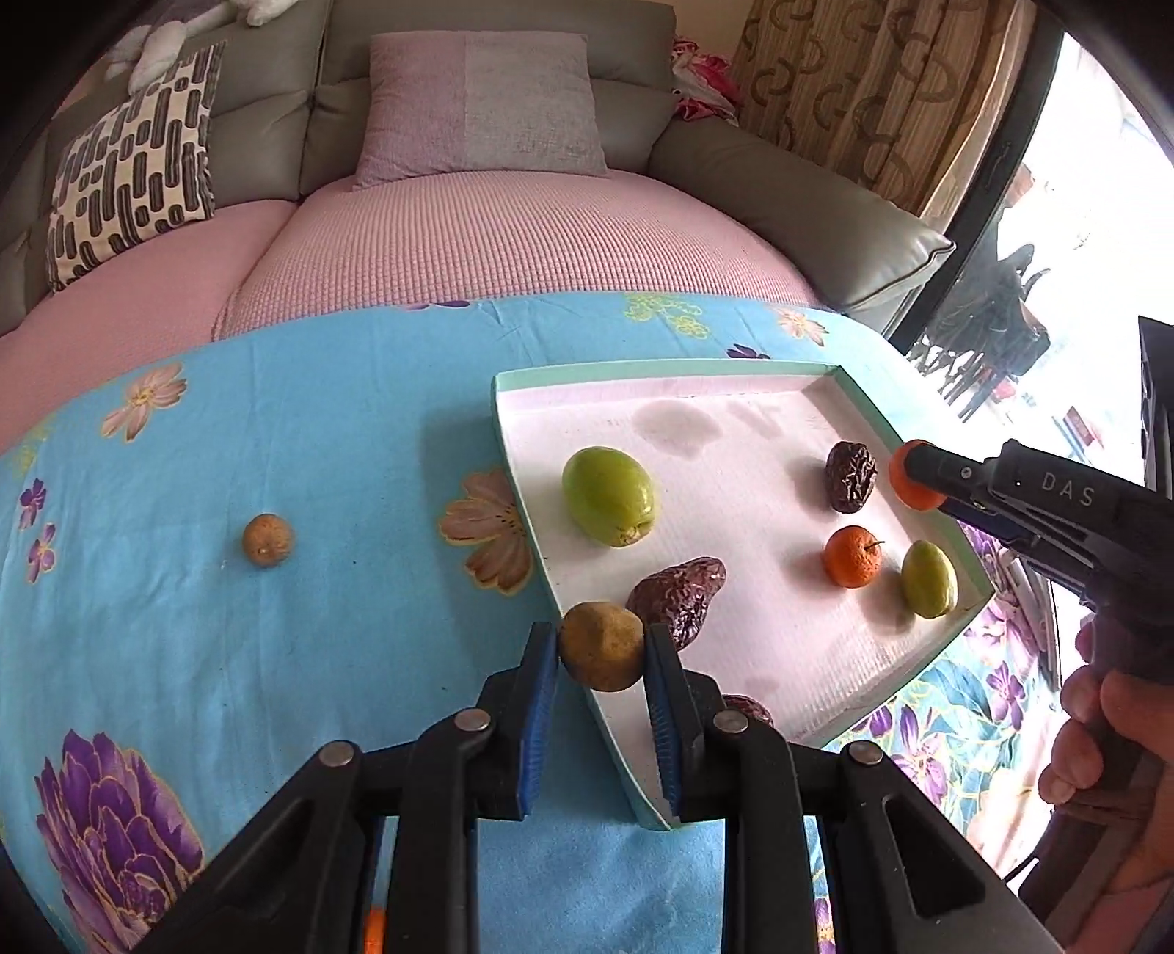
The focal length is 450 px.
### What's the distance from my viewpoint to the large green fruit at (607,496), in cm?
19.4 cm

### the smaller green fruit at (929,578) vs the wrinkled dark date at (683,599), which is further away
the smaller green fruit

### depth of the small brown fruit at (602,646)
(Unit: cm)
11.1 cm

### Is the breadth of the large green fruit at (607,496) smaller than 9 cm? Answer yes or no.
yes

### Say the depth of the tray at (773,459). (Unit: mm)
282 mm

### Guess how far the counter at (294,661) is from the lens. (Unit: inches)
6.1 in

